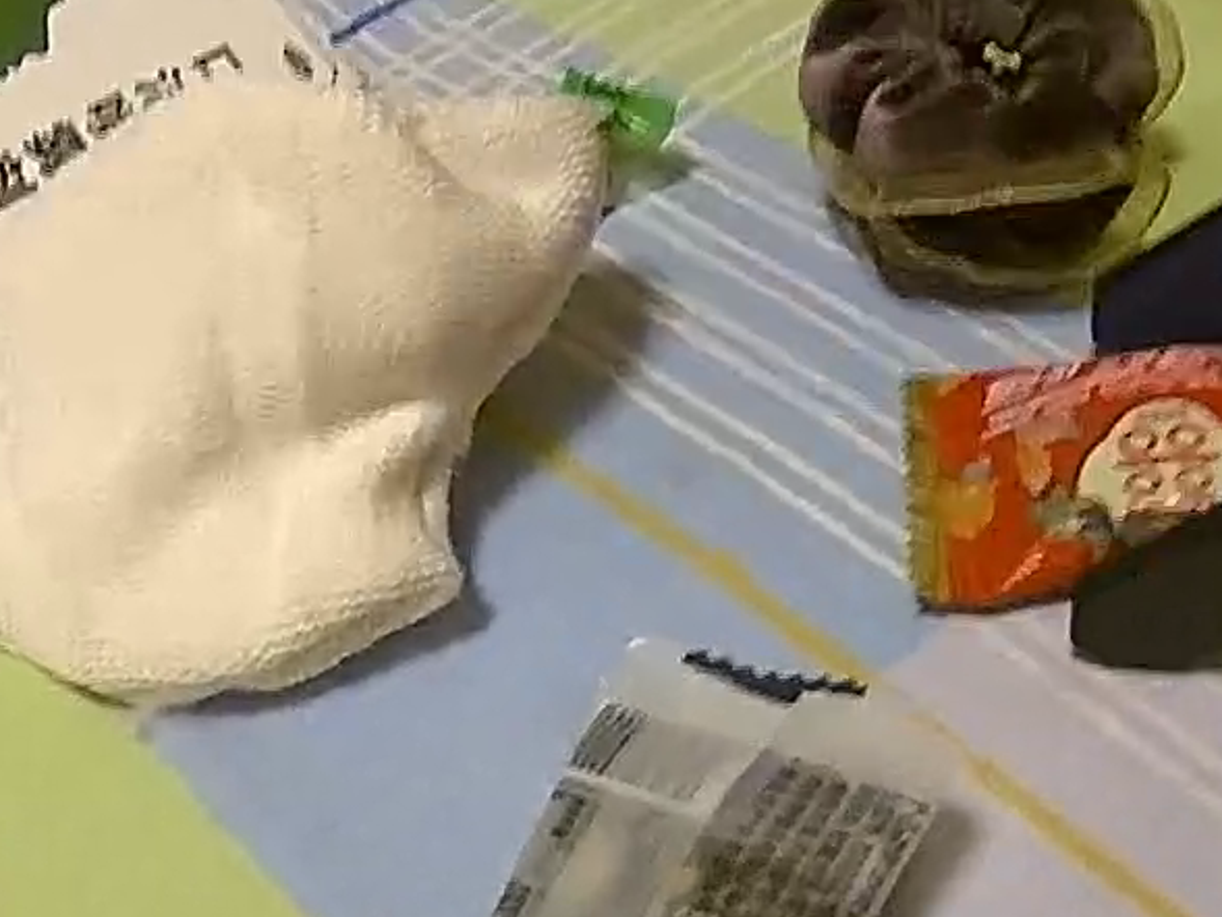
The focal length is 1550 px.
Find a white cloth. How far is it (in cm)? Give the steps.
Position in the image: (239, 345)
Endpoints: (116, 695), (345, 90)
Apparent span = sqrt((345 - 116)^2 + (695 - 90)^2) = 647 px
True span: about 8.4 cm
Distance = focal length * true span / apparent span = 1550 * 8.4 / 647 = 20.1 cm
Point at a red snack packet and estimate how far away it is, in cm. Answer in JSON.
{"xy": [1034, 476], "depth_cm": 20.0}
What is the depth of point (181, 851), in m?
0.192
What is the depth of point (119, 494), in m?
0.193
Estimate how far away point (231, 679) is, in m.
0.195
